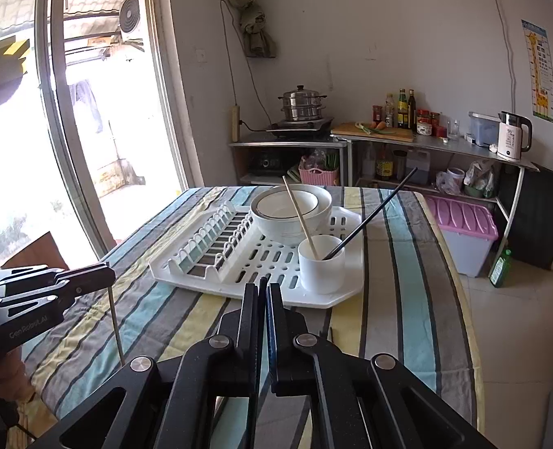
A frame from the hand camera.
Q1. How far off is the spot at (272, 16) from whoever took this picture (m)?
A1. roughly 1.346 metres

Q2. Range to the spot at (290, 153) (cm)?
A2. roughly 157.2 centimetres

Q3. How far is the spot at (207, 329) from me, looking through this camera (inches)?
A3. roughly 12.8 inches

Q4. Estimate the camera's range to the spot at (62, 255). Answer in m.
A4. roughly 0.819 metres

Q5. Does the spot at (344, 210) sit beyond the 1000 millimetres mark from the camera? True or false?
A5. false

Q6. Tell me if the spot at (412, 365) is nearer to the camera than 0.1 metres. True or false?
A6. false

